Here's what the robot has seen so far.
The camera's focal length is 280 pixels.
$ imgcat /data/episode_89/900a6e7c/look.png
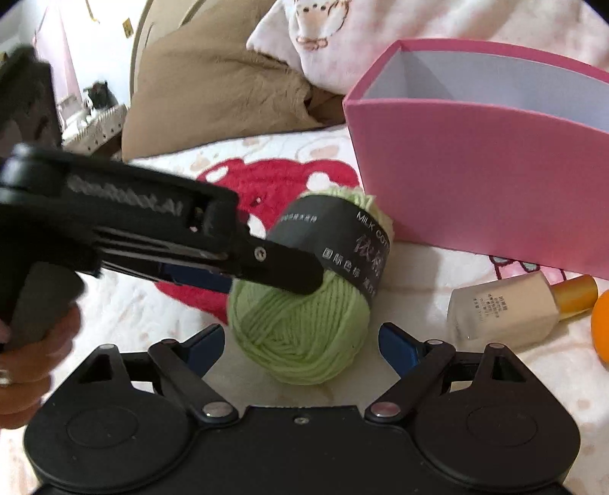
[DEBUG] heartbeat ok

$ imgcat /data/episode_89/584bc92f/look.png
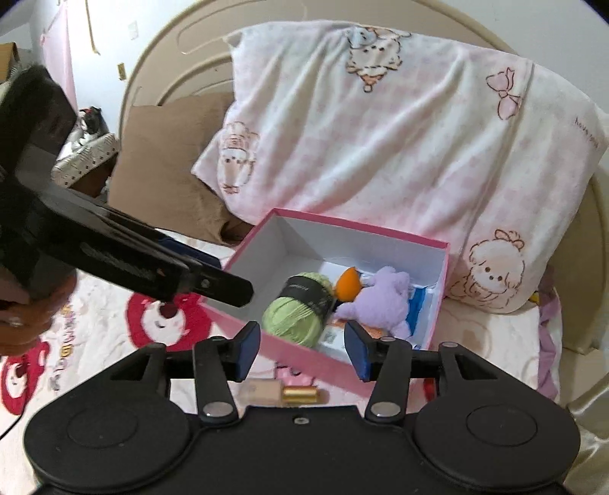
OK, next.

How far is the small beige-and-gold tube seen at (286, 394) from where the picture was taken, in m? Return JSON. {"answer_m": 0.356}
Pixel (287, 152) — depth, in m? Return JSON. {"answer_m": 0.447}
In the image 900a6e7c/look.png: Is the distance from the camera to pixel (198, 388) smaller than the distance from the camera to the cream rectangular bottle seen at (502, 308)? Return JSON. {"answer": true}
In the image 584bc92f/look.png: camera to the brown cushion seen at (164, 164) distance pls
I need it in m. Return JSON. {"answer_m": 0.620}
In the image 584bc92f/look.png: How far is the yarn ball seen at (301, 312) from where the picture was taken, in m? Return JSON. {"answer_m": 0.377}
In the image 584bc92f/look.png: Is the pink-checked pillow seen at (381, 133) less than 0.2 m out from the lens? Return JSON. {"answer": false}
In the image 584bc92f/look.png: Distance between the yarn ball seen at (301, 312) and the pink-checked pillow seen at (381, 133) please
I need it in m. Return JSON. {"answer_m": 0.278}
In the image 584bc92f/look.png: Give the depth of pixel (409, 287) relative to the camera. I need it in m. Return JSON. {"answer_m": 0.435}
